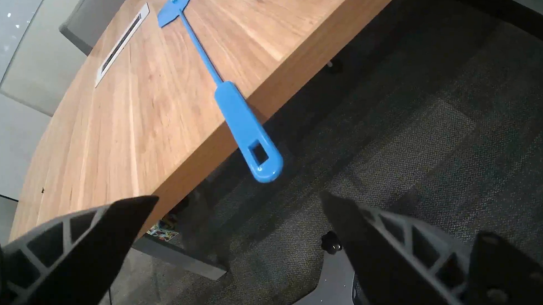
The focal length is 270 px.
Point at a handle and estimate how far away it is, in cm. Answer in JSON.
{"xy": [262, 157], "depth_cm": 17.8}
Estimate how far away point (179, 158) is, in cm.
24.8
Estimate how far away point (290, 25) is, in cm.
21.7
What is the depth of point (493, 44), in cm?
71.0
